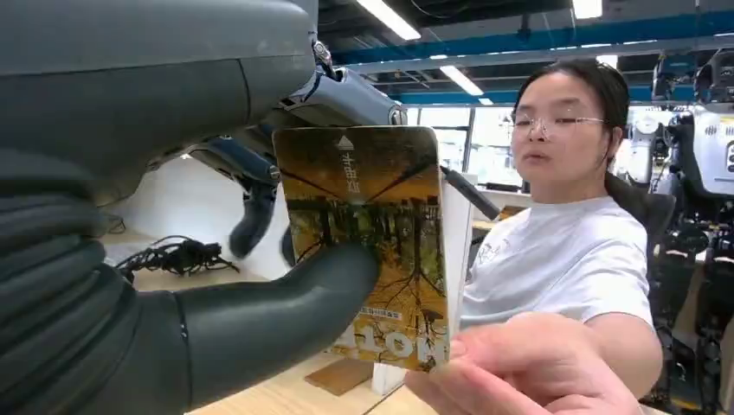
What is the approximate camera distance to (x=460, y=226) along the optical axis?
1.661 feet

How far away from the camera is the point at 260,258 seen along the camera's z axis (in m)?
0.808

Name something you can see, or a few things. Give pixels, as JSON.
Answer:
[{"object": "card", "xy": [372, 242]}]

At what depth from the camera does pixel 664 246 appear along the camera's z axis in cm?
164.6

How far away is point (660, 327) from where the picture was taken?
67.02 inches
